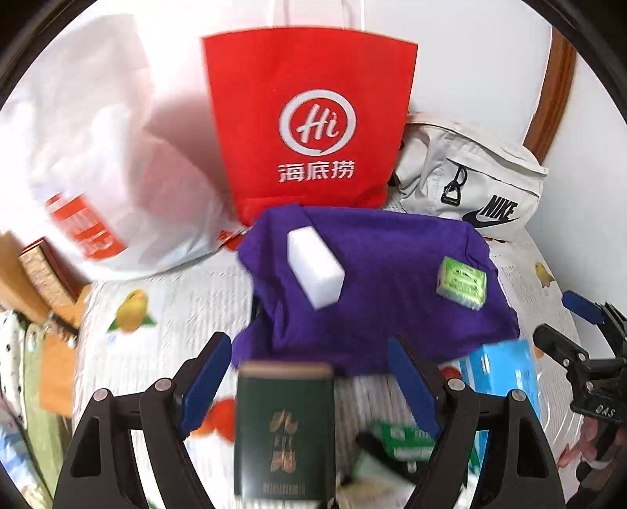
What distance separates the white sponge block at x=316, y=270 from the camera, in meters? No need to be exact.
0.23
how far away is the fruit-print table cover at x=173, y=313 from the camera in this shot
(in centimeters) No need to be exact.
26
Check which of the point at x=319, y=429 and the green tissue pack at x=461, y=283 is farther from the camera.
green tissue pack at x=461, y=283
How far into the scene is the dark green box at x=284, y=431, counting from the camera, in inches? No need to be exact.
6
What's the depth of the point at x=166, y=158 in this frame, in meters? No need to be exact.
0.20
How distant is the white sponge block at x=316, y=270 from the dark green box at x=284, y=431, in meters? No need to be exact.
0.15
